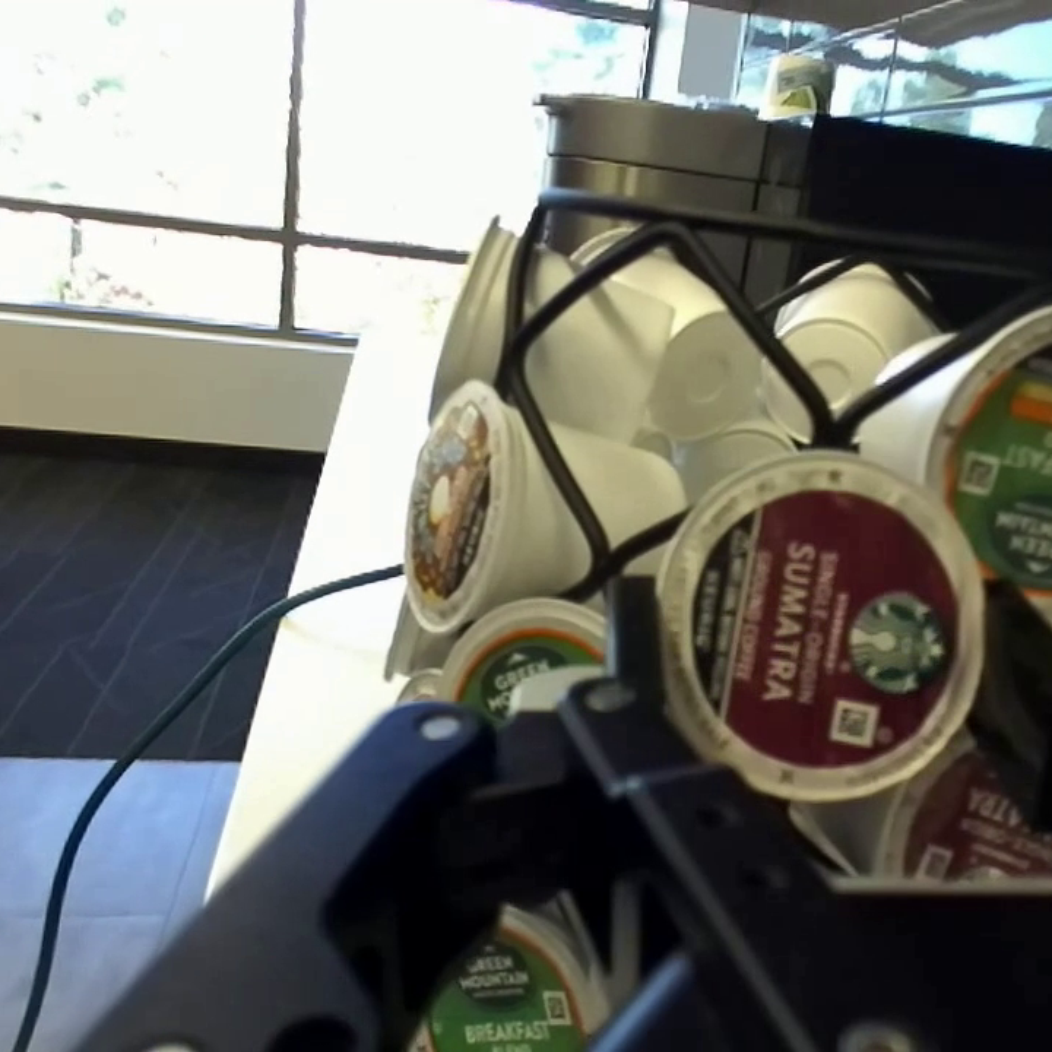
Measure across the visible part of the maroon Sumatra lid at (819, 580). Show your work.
Physical size ≈ 5.0 cm
Edge pixels: (808, 453), (839, 798)
Apparent size = √((839 - 808)² + (798 - 453)²) = 346 px
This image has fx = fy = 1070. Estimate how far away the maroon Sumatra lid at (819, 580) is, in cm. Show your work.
Depth = focal length × physical size / apparent size = 1070 × 5.0 / 346 = 15.5 cm
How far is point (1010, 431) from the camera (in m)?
0.19
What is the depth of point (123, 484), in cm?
362.8
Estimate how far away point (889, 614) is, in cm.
15.3
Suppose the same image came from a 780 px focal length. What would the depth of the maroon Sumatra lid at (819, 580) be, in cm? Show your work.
Depth = focal length × physical size / apparent size = 780 × 5.0 / 346 = 11.3 cm
